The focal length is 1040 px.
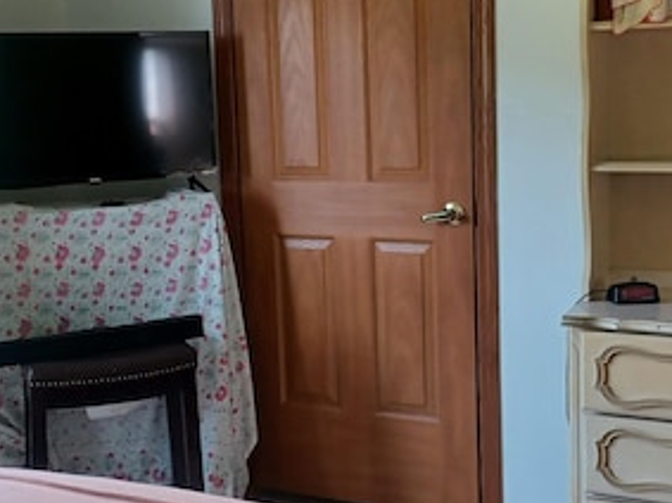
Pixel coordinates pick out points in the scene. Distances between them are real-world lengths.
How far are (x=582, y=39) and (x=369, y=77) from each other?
2.48ft

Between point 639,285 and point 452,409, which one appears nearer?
point 639,285

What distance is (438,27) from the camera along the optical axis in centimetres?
287

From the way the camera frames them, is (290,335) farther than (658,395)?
Yes

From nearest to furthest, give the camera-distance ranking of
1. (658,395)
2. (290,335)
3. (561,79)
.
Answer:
(658,395) → (561,79) → (290,335)

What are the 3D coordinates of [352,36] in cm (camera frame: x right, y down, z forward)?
(5, -62, 298)

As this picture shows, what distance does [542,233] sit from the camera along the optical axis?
2.84 metres

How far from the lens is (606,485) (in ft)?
7.88

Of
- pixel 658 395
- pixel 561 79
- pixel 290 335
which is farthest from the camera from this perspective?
pixel 290 335

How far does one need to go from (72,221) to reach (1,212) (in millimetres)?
192

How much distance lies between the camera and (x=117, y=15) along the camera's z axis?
10.8ft

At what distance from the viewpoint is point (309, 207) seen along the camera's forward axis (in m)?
3.13

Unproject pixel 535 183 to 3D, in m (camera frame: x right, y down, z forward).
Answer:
(0.54, -0.18, 2.83)

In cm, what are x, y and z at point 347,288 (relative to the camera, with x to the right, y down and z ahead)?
(4, 11, 313)

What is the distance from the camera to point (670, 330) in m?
2.28

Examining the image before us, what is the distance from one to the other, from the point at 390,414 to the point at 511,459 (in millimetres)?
385

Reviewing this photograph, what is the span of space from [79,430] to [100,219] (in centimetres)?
63

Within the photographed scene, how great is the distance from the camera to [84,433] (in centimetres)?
307

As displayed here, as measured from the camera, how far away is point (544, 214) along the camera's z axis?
2.83 metres

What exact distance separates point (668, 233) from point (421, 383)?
0.85m

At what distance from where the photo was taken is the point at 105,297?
2.97 metres

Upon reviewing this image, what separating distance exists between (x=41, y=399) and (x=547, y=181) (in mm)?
1435
